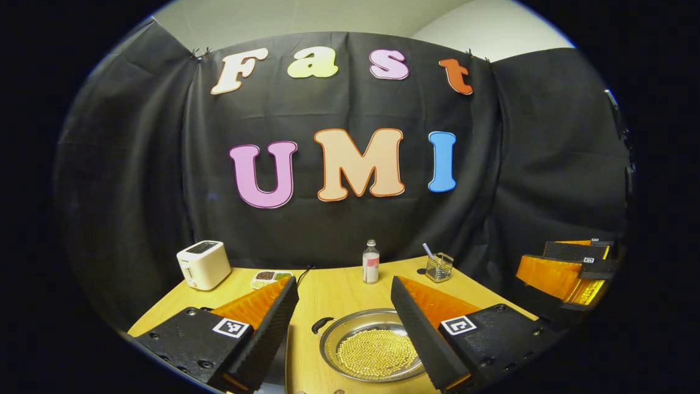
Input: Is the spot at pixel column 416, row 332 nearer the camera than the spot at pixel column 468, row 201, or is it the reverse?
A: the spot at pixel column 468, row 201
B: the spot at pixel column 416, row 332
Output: B
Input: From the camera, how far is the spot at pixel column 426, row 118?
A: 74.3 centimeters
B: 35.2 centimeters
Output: A
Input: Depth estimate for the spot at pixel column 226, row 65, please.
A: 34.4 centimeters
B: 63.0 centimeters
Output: B
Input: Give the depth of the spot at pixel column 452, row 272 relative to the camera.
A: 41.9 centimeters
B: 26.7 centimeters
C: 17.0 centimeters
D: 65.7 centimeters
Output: D
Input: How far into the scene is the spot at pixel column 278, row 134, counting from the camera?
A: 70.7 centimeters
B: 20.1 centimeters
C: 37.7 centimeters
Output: A
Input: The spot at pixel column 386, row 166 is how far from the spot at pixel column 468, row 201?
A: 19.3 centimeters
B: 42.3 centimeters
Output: B
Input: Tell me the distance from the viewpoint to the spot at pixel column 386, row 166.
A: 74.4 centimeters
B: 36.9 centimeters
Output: A
